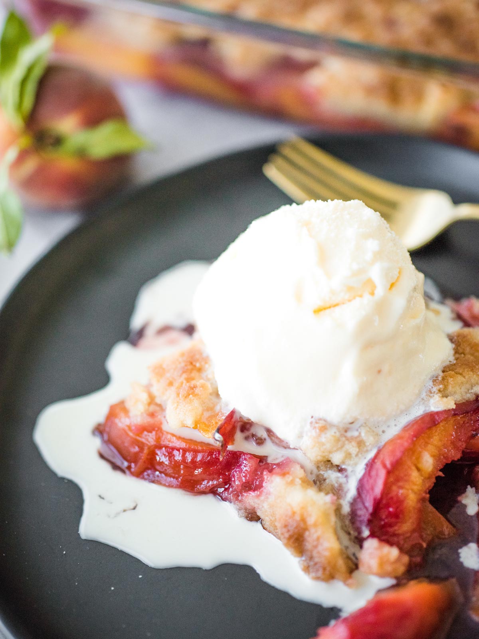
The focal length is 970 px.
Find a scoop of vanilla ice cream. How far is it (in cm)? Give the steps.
Pixel: (318, 319)
Edge pixels: (201, 280), (446, 361)
Apparent size = √((446 − 201)² + (361 − 280)²) = 258 px
True size ≈ 6.0 cm
Distance from the camera = focal length × true size ÷ apparent size = 970 × 6.0 ÷ 258 = 22.6 cm
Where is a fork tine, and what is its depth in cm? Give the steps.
Pixel: (344, 172)
Edge pixels: (282, 143), (403, 199)
Apparent size = √((403 − 282)² + (199 − 143)²) = 133 px
True size ≈ 4.1 cm
Distance from the camera = focal length × true size ÷ apparent size = 970 × 4.1 ÷ 133 = 29.9 cm
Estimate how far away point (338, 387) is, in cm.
22.2
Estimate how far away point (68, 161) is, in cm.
31.2
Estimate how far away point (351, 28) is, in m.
0.320
